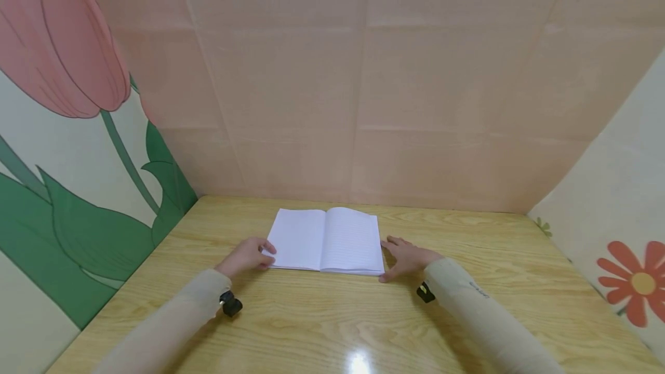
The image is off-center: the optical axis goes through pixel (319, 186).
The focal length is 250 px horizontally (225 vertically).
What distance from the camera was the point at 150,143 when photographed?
593 millimetres

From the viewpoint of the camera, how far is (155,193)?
0.610 meters

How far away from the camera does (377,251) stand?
1.976 ft

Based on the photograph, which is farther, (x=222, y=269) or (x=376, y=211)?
(x=376, y=211)

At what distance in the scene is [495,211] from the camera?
0.743 m

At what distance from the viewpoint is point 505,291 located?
0.521 meters

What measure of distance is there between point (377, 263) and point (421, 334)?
167mm

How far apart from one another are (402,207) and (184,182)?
66.9 cm

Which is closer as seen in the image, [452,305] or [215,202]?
[452,305]

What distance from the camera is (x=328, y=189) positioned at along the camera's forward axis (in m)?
0.729

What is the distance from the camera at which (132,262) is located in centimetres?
55.1

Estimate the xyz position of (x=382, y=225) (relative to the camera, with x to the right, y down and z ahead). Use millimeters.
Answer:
(174, 121, 681)

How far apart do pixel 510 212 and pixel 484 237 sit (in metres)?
0.167

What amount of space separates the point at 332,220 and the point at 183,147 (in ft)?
1.523

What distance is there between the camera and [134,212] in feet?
1.816

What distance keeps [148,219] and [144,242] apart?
62mm

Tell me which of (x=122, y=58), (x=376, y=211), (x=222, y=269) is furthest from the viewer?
(x=376, y=211)

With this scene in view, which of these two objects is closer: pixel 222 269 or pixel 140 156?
pixel 222 269

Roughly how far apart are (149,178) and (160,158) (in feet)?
0.223

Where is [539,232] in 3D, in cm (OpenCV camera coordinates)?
(60.7, 14.1, 68.0)

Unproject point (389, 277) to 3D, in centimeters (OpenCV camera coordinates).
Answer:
(15.1, 21.6, 52.9)

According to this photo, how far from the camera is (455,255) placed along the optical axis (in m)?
0.594

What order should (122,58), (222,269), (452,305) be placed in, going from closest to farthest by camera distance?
(452,305)
(222,269)
(122,58)
